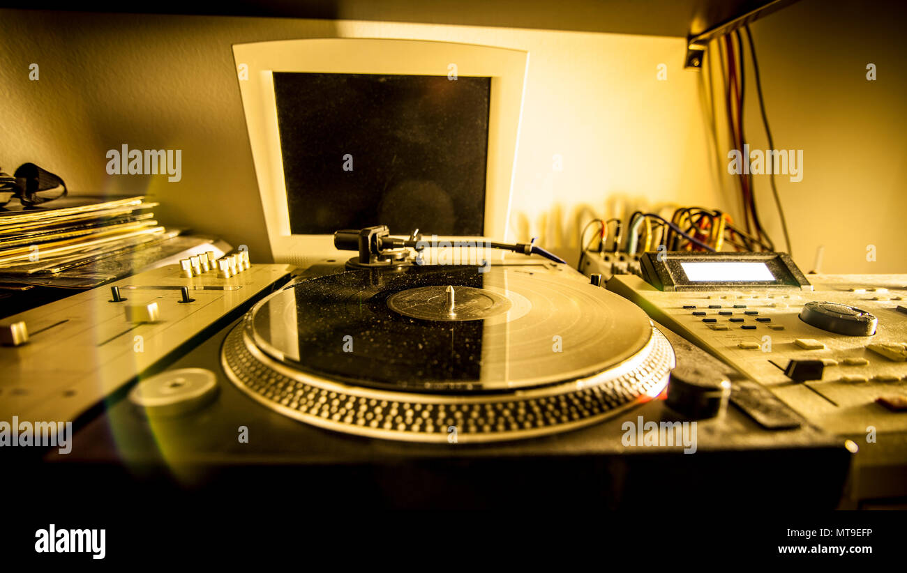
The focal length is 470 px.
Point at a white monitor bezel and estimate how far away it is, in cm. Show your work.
Pixel: (375, 63)
Opposite edges: (247, 128), (522, 101)
Apparent span = √((522 - 247)² + (128 - 101)²) = 276 px
Real span ≈ 32.2 cm
Distance from the camera = focal length · real span / apparent span = 470 · 32.2 / 276 = 54.8 cm
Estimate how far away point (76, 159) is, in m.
0.648
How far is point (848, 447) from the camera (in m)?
0.289
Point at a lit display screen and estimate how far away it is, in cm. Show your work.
Pixel: (726, 272)
Opposite edges: (683, 271), (774, 276)
Apparent span = √((774 - 683)² + (276 - 271)²) = 91 px
Real span ≈ 9.7 cm
Distance from the camera = focal length · real span / apparent span = 470 · 9.7 / 91 = 50.1 cm
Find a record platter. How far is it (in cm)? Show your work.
Pixel: (446, 353)
Opposite edges: (221, 353), (671, 356)
Apparent span = √((671 - 221)² + (356 - 353)²) = 450 px
Real span ≈ 32.8 cm
Distance from the camera = focal length · real span / apparent span = 470 · 32.8 / 450 = 34.3 cm
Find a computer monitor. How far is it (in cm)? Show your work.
Pixel: (380, 139)
Opposite edges: (250, 139), (516, 136)
Apparent span = √((516 - 250)² + (139 - 136)²) = 266 px
Real span ≈ 32.7 cm
Distance from the camera = focal length · real span / apparent span = 470 · 32.7 / 266 = 57.8 cm
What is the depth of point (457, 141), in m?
0.591
